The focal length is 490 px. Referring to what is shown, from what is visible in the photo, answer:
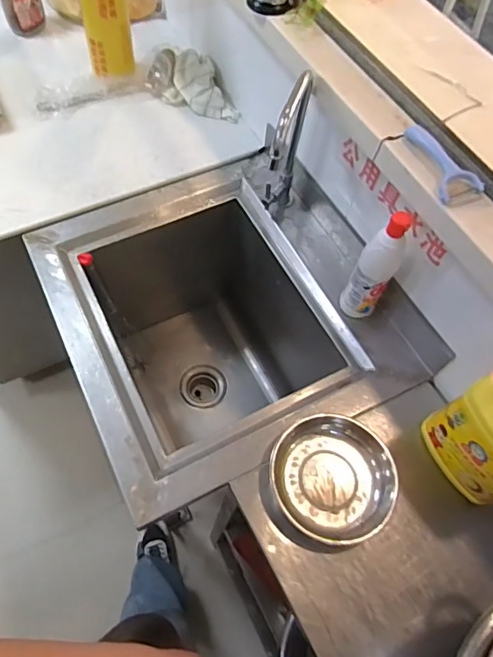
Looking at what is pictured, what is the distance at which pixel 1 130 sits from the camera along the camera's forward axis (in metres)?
1.009

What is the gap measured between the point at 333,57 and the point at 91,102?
0.559 metres

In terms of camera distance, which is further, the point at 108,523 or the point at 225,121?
the point at 108,523

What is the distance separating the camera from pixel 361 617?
0.671 m

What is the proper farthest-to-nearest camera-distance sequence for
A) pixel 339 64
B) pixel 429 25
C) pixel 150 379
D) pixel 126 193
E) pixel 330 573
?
pixel 429 25 > pixel 150 379 > pixel 126 193 > pixel 339 64 > pixel 330 573

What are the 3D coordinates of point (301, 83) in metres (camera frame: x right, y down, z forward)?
(0.077, -0.358, 0.731)

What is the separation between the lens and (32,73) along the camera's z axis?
1.110 meters

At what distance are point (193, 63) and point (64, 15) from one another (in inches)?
17.21

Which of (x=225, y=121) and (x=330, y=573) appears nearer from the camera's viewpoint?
(x=330, y=573)

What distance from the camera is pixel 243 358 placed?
1.249 metres

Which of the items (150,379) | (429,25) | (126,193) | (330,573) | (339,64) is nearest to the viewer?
(330,573)

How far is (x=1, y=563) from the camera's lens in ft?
4.542

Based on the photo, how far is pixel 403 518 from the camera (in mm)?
737

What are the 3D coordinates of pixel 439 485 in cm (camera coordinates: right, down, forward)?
(29.0, 23.9, 76.7)

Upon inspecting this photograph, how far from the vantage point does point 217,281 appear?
1219mm

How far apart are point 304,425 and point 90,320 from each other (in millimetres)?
406

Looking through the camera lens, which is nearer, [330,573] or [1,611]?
[330,573]

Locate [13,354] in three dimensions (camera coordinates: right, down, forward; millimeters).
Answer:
(-730, 82, 1463)

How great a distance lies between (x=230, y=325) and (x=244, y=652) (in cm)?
83.9

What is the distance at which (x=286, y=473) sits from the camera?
732 millimetres

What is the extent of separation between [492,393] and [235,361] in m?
0.715

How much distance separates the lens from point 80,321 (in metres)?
0.835

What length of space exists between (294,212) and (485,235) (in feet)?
1.424
